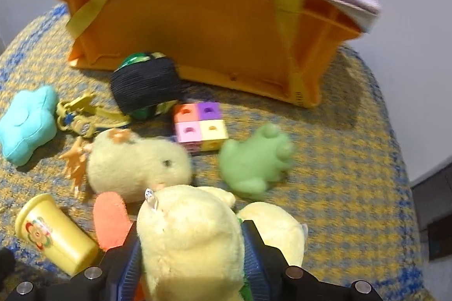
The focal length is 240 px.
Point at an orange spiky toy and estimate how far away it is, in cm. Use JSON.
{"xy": [76, 163], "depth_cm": 16.6}
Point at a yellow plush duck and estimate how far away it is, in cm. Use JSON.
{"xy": [193, 248], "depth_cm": 9.5}
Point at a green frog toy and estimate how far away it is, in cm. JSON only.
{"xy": [252, 163], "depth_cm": 17.8}
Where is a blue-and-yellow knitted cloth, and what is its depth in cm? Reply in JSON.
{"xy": [346, 194], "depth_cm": 19.6}
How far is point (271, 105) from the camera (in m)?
0.233
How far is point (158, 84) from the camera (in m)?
0.179
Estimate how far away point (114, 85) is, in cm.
18.3
